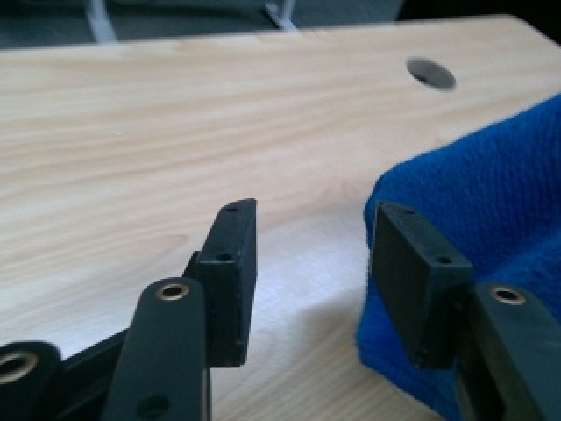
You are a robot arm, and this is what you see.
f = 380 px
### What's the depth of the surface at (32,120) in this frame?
roughly 21.8 centimetres

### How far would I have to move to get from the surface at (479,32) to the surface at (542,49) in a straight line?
roughly 8.4 centimetres

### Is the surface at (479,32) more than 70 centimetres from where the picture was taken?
no

